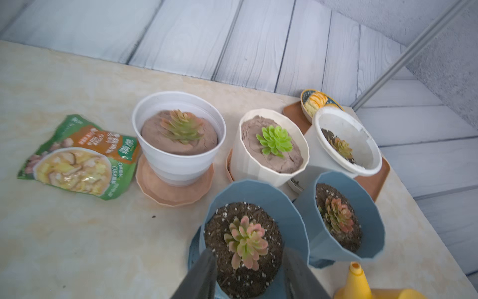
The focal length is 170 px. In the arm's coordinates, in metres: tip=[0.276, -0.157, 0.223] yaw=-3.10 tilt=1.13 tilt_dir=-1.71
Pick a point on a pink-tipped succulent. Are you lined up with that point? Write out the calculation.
Pink-tipped succulent: at (337, 215)
Going straight down, the gripper lands at: (194, 276)
Error right in the image ≈ 0.210 m
Error up in the image ≈ 0.078 m
Image right, in the arm's axes = (cos(yaw), sin(yaw)) = (cos(-3.10), sin(-3.10)) = (-0.999, -0.042)
Image up, in the arm's axes = (-sin(yaw), cos(yaw)) = (0.042, -0.999)
Move = error right × image right + error up × image up = 0.210 × (-0.999, -0.042) + 0.078 × (0.042, -0.999) = (-0.207, -0.087) m
New position = tip + move = (0.276, -0.157) + (-0.207, -0.087) = (0.069, -0.244) m
Distance to move = √((-0.207)² + (-0.087)²) = 0.225 m
Lined up (within 0.02 m)? 0.225 ≥ 0.02, so no
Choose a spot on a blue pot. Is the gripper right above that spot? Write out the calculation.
Blue pot: at (326, 248)
Going straight down, the gripper lands at: (194, 276)
Error right in the image ≈ 0.173 m
Error up in the image ≈ 0.030 m
Image right, in the arm's axes = (cos(yaw), sin(yaw)) = (cos(-3.10), sin(-3.10)) = (-0.999, -0.042)
Image up, in the arm's axes = (-sin(yaw), cos(yaw)) = (0.042, -0.999)
Move = error right × image right + error up × image up = 0.173 × (-0.999, -0.042) + 0.030 × (0.042, -0.999) = (-0.172, -0.037) m
New position = tip + move = (0.276, -0.157) + (-0.172, -0.037) = (0.104, -0.194) m
Distance to move = √((-0.172)² + (-0.037)²) = 0.176 m
Lined up (within 0.02 m)? 0.176 ≥ 0.02, so no
